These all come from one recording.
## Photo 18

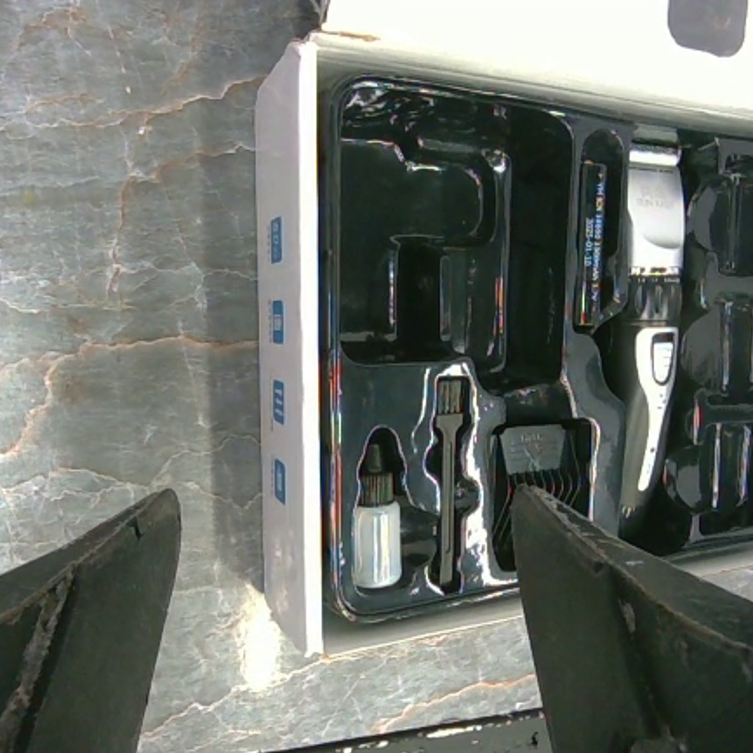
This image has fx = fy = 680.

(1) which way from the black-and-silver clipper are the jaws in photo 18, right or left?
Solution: left
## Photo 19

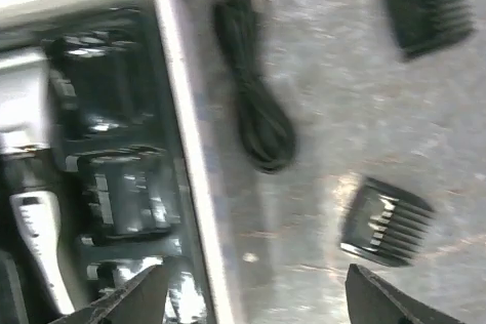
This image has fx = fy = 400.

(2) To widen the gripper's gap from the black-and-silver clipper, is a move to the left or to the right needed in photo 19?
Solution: right
